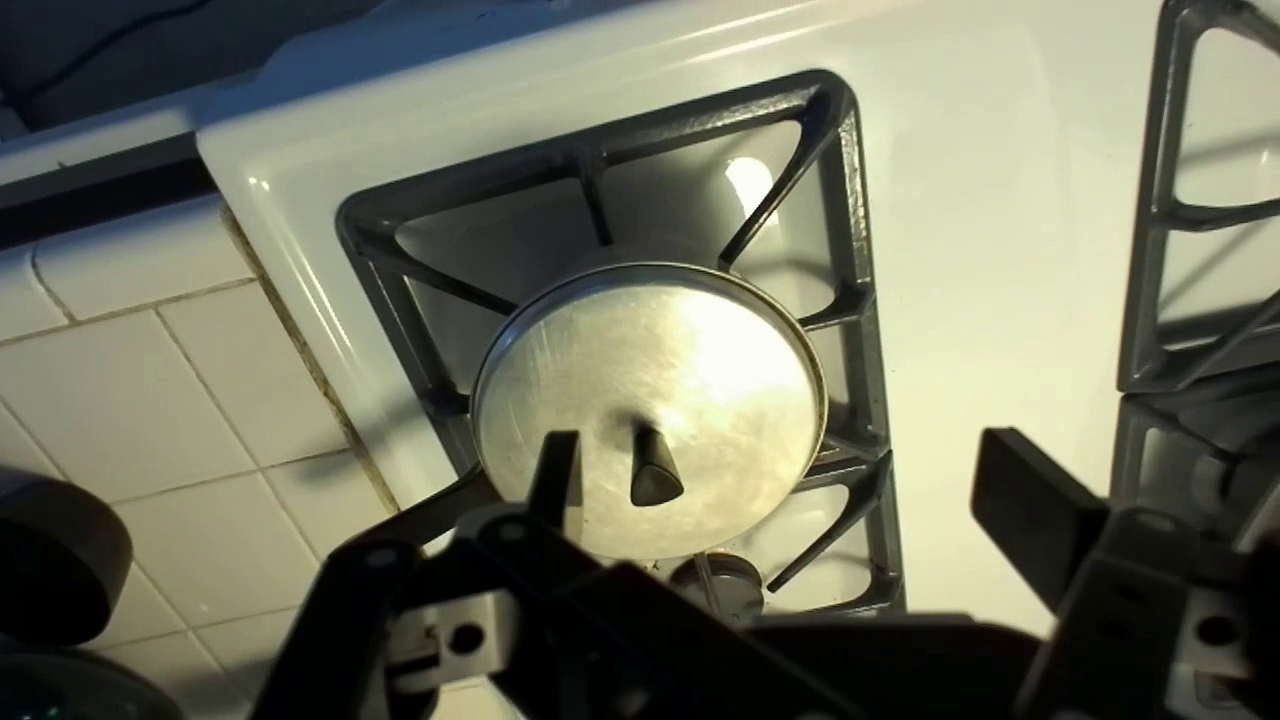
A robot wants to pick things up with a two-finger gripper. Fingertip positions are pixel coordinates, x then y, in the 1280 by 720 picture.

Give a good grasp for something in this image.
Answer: [[604, 448], [704, 458]]

